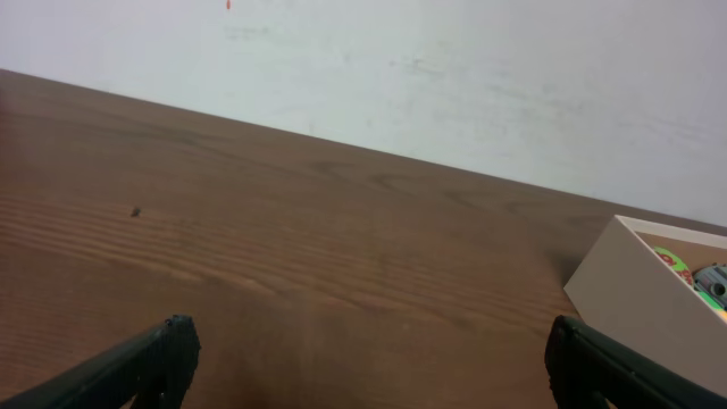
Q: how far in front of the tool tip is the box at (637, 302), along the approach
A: 0.175 metres
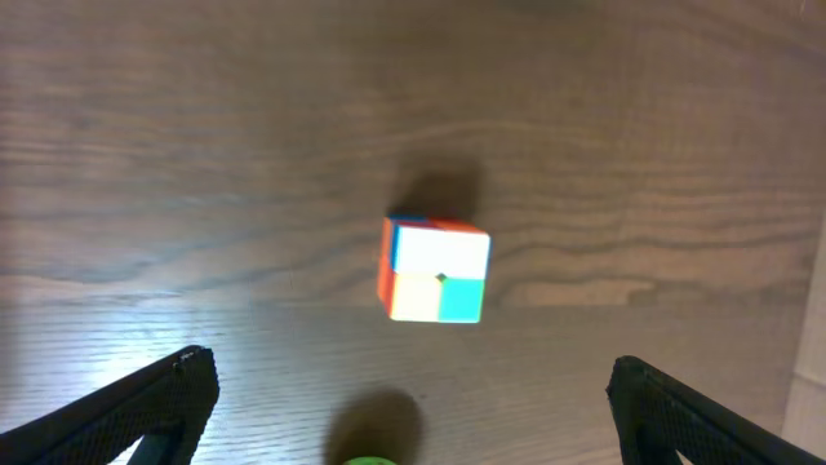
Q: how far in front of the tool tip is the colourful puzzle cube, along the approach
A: 0.122 metres
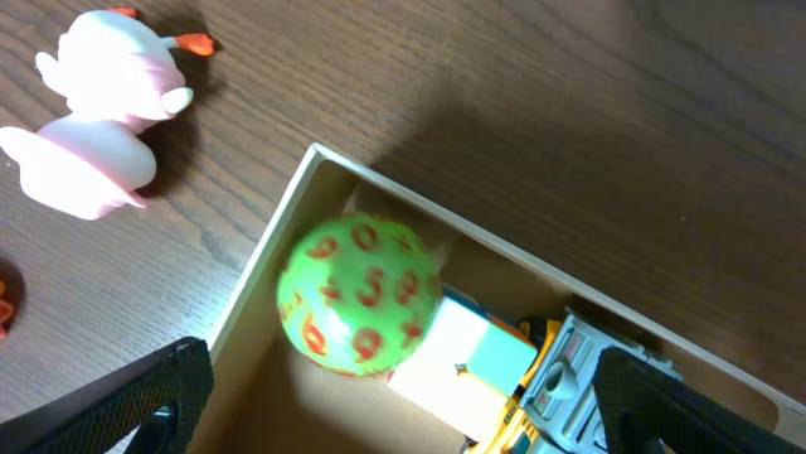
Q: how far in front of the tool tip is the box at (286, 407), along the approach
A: 0.102 metres
